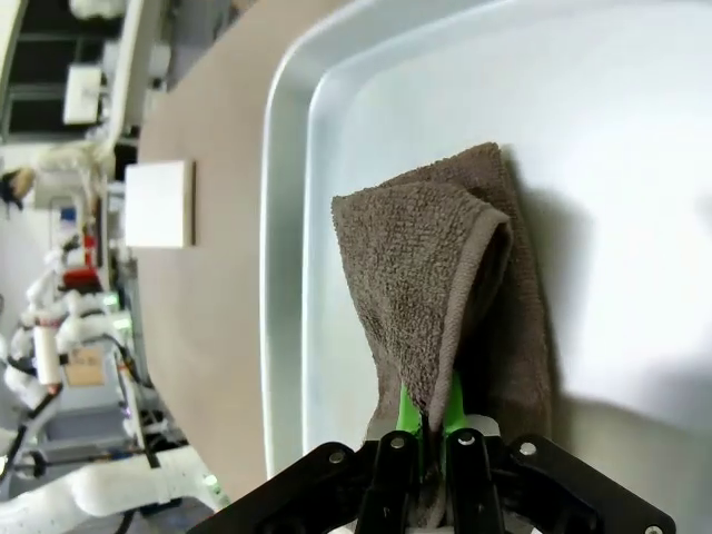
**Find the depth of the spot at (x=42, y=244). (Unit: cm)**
~442 cm.

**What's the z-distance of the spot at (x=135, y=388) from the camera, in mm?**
~2074 mm.

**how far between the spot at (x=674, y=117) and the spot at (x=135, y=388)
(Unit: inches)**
~98 in.

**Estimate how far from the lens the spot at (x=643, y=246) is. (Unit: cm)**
~11 cm.

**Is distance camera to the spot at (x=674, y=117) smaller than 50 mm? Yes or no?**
No.

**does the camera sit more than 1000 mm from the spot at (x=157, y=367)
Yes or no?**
No.

